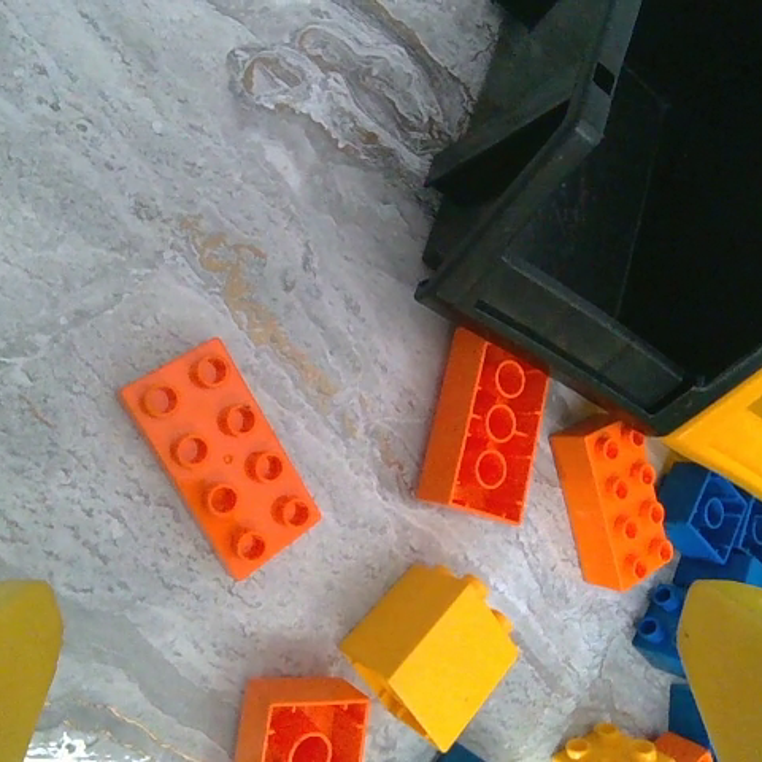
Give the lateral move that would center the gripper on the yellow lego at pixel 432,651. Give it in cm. right: 1.9
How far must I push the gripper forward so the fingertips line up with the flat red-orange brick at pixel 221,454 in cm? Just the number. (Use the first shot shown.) 8.2
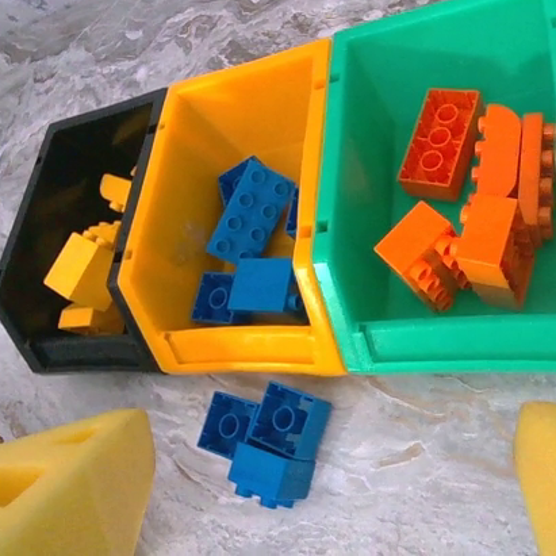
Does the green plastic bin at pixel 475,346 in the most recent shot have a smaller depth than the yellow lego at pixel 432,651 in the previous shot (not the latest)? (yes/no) No
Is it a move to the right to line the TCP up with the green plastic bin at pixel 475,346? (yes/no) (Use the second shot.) Yes
